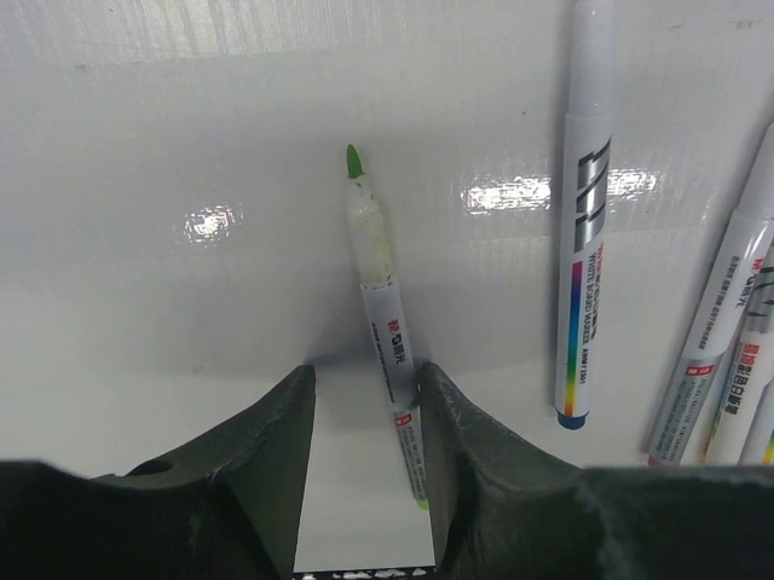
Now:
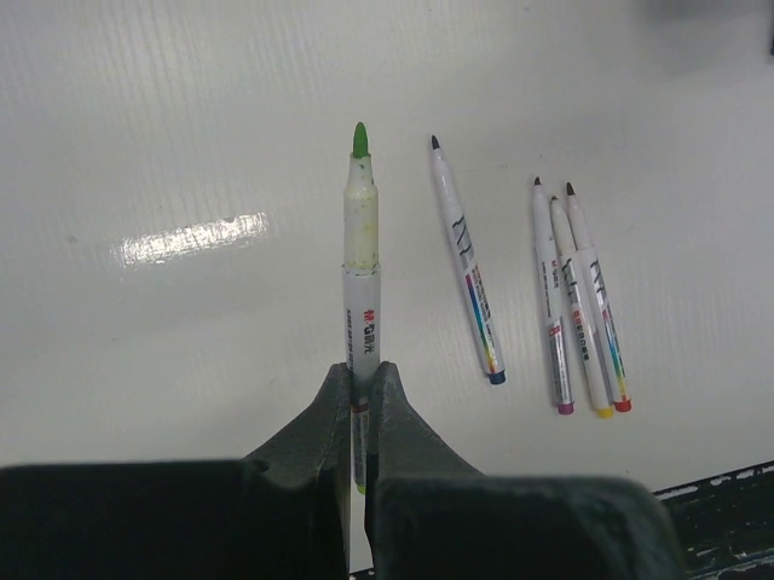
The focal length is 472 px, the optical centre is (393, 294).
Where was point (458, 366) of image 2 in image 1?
[513, 392]
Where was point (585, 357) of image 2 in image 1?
[730, 409]
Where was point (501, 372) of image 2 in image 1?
[581, 417]
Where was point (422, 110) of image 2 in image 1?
out of view
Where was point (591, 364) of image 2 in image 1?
[736, 421]
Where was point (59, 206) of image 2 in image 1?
out of view
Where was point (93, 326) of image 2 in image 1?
out of view
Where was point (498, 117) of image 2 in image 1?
out of view
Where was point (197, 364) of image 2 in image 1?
[63, 337]
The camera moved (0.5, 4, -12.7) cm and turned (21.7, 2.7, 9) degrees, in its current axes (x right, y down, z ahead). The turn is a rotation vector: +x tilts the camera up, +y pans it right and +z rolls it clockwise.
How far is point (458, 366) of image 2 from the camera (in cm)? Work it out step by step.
Match in image 1: (513, 392)
Lens distortion: small
With the camera's turn undone = (513, 392) rotated by (-21.7, -2.7, -9) degrees = (538, 579)
Parallax in y = 579 - 366 = 213 px
Pixels from centre = 579 - 294 = 285 px
Depth = (focal length * move down - pixels from centre * move ahead) / parallax = (472 * 4 - 285 * (-12.7)) / 213 = (1888 - (-3619.5)) / 213 = 5507.5 / 213 = 25.9 cm
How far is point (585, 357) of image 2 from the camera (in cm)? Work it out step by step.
Match in image 1: (730, 409)
Lens distortion: small
With the camera's turn undone = (730, 409) rotated by (-21.7, -2.7, -9) degrees = (777, 554)
Parallax in y = 554 - 357 = 197 px
Pixels from centre = 554 - 294 = 260 px
Depth = (focal length * move down - pixels from centre * move ahead) / parallax = (472 * 4 - 260 * (-12.7)) / 197 = (1888 - (-3302)) / 197 = 5190 / 197 = 26.3 cm
